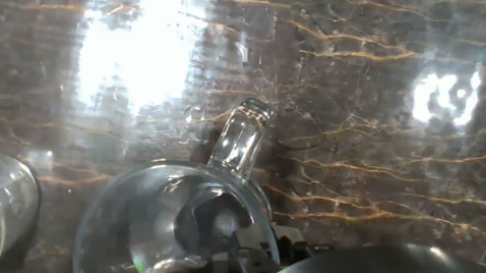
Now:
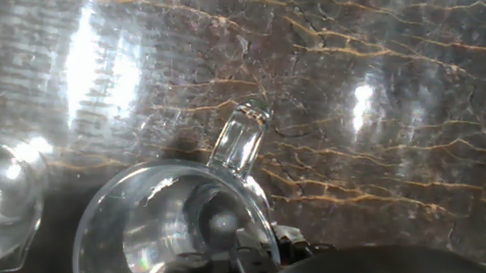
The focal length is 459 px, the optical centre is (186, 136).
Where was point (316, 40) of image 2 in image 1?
[326, 44]
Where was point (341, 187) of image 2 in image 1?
[353, 204]
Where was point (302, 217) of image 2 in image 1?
[309, 235]
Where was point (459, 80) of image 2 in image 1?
out of view
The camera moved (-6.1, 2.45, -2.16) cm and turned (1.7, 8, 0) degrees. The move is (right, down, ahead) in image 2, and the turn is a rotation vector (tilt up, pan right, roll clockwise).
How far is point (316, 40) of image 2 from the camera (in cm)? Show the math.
Same point in image 1: (326, 44)
Lens distortion: small
Corrected for the turn = (326, 44) rotated by (-1.7, -8, 0) degrees = (258, 61)
Parallax in x = 258 - 316 = -58 px
Pixels from centre = 258 - 186 = 72 px
Depth = (focal length · move right - pixels from centre · move ahead) / parallax = (459 · (-6.1) - 72 · (-2.16)) / (-58) = (-2799.9 - (-155.52)) / (-58) = -2644.38 / (-58) = 45.6 cm
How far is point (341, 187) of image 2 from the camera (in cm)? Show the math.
Same point in image 1: (353, 204)
Lens distortion: small
Corrected for the turn = (353, 204) rotated by (-1.7, -8, 0) degrees = (284, 215)
Parallax in x = 284 - 341 = -57 px
Pixels from centre = 284 - 186 = 98 px
Depth = (focal length · move right - pixels from centre · move ahead) / parallax = (459 · (-6.1) - 98 · (-2.16)) / (-57) = (-2799.9 - (-211.68)) / (-57) = -2588.22 / (-57) = 45.4 cm
